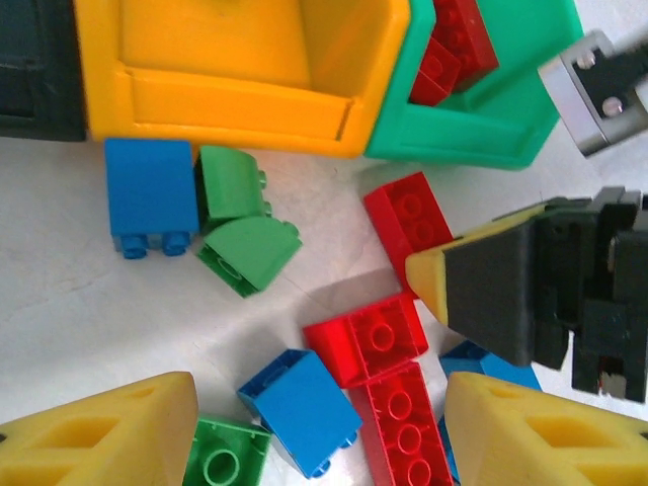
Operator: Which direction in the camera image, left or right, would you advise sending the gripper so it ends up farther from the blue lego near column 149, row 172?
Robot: right
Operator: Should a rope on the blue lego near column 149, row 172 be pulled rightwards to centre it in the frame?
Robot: yes
